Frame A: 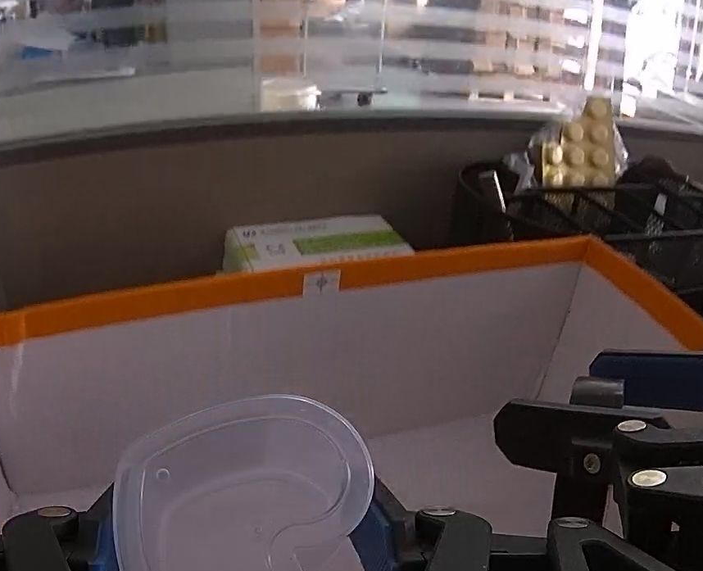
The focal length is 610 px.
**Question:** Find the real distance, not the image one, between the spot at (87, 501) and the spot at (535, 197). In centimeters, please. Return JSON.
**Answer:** {"answer_cm": 27.9}

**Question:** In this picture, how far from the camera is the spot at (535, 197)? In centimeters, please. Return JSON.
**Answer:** {"answer_cm": 33.3}

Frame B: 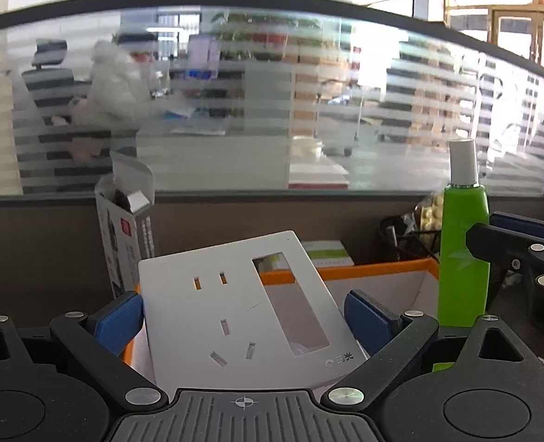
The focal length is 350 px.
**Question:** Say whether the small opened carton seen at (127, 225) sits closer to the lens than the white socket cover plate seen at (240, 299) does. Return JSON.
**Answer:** {"answer": false}

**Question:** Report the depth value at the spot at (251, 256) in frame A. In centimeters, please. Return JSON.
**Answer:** {"answer_cm": 31.0}

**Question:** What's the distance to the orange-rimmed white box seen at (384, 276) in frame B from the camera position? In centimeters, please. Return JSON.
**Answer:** {"answer_cm": 31.9}

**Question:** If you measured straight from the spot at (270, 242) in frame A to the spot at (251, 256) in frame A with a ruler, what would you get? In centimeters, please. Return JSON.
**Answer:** {"answer_cm": 1.6}

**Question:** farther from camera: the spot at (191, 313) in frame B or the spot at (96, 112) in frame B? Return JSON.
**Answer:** {"answer": "spot at (96, 112) in frame B"}

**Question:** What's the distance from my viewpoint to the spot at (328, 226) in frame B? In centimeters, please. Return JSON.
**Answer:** {"answer_cm": 41.0}

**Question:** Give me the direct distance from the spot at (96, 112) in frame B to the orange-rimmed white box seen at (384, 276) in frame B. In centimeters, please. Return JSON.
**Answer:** {"answer_cm": 33.1}

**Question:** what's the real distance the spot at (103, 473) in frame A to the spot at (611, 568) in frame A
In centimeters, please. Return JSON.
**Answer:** {"answer_cm": 22.1}

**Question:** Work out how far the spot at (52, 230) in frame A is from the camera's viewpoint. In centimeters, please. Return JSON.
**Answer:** {"answer_cm": 28.9}

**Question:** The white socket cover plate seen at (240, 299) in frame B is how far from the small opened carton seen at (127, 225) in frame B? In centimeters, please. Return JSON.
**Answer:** {"answer_cm": 19.3}

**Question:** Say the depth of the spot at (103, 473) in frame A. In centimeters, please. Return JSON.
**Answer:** {"answer_cm": 24.0}

